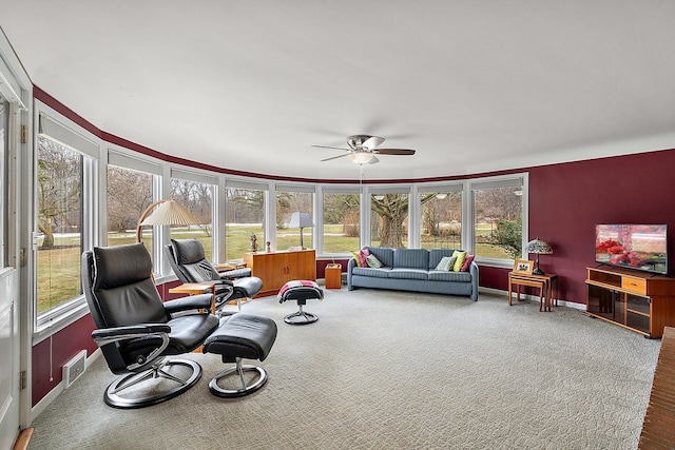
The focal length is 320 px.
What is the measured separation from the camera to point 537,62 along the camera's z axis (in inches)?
83.6

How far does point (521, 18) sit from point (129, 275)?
3.20 metres

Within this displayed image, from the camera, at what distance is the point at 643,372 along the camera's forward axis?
2777 mm

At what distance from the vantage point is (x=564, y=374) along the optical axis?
2742 millimetres

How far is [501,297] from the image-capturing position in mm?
5535

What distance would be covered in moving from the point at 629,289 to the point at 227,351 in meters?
4.47

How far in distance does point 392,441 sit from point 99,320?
2.15 meters

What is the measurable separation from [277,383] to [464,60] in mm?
2751

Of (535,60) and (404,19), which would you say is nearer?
(404,19)

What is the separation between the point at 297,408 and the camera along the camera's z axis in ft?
7.43

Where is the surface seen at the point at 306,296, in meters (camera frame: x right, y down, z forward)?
(-0.41, 0.95, 4.25)

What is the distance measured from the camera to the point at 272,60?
210 centimetres

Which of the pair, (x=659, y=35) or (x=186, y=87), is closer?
(x=659, y=35)

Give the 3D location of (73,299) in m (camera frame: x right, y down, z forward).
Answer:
(-2.41, 0.68, 2.94)

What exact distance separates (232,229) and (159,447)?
4.22m

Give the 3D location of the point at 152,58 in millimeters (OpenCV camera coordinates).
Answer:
(-1176, -1059, 2047)

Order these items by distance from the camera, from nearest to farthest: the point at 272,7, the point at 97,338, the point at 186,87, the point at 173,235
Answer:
the point at 272,7
the point at 97,338
the point at 186,87
the point at 173,235

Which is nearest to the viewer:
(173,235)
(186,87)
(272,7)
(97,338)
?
(272,7)

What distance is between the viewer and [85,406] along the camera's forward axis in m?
2.30

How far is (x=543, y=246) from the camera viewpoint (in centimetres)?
488

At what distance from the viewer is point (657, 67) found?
2182 millimetres

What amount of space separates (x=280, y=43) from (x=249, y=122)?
5.30 ft

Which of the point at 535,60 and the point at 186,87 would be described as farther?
the point at 186,87
